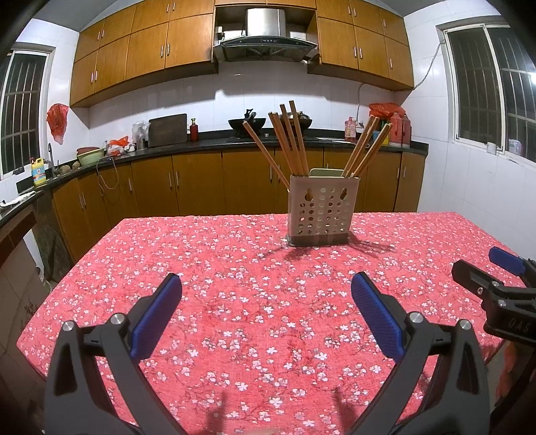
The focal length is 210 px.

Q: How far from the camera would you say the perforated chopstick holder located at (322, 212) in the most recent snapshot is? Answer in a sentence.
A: The perforated chopstick holder located at (322, 212) in the most recent snapshot is at a depth of 0.38 meters.
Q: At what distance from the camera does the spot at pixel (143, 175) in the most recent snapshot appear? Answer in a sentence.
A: Measured from the camera, the spot at pixel (143, 175) in the most recent snapshot is 1.36 meters away.
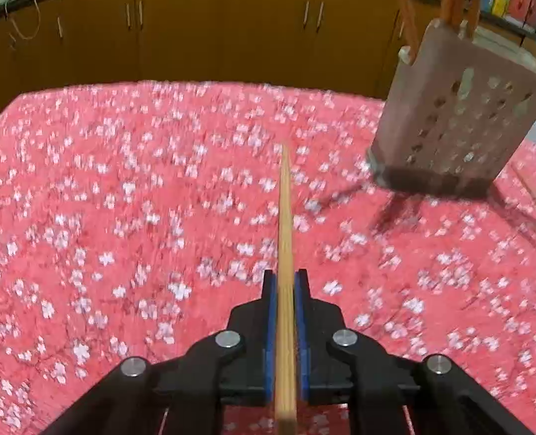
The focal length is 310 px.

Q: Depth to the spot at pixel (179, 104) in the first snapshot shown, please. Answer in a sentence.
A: The photo places the spot at pixel (179, 104) in the first snapshot shown at a depth of 1.67 meters.
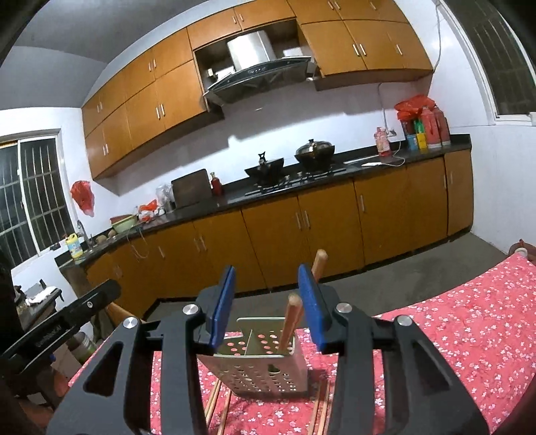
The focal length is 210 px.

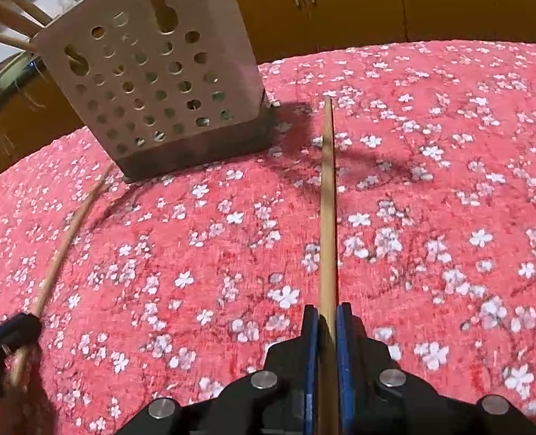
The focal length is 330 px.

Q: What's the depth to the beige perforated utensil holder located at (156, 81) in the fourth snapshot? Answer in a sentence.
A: The beige perforated utensil holder located at (156, 81) in the fourth snapshot is at a depth of 0.19 meters.
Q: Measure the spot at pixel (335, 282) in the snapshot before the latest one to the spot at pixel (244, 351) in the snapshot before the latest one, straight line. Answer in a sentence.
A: Measured point to point, the spot at pixel (335, 282) in the snapshot before the latest one and the spot at pixel (244, 351) in the snapshot before the latest one are 1.29 meters apart.
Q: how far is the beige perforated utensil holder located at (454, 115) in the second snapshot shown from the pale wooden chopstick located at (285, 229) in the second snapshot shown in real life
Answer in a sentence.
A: The real-world distance between the pale wooden chopstick located at (285, 229) in the second snapshot shown and the beige perforated utensil holder located at (454, 115) in the second snapshot shown is approximately 0.16 meters.
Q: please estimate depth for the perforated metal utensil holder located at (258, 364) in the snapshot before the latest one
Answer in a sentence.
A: The distance between the lens and the perforated metal utensil holder located at (258, 364) in the snapshot before the latest one is 0.19 meters.
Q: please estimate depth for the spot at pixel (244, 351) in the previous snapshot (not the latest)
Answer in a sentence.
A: The distance from the camera to the spot at pixel (244, 351) in the previous snapshot (not the latest) comes out to 0.26 meters.
